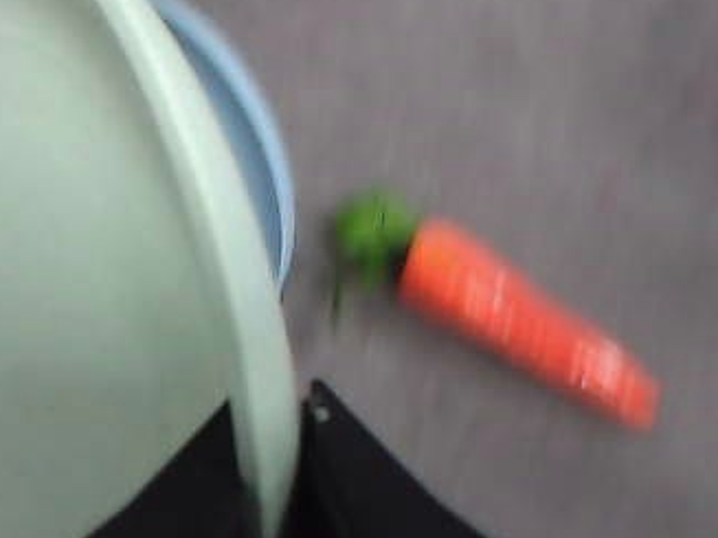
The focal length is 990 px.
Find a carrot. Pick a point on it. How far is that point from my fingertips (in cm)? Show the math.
Where the fingertips would meet: pixel (281, 415), depth ≈ 13.3 cm
Carrot: pixel (449, 277), depth ≈ 49.9 cm
Ahead = object depth - fingertip depth = 49.9 - 13.3 = 36.6 cm
Right of the fingertips ≈ 8.4 cm
Down from the fingertips ≈ 0.5 cm
Straight-line distance = sqrt(ahead^2 + right^2 + down^2) = sqrt(36.6^2 + 8.4^2 + 0.5^2) = 37.6 cm
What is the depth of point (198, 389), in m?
0.143
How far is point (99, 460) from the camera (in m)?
0.158
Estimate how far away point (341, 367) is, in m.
0.514
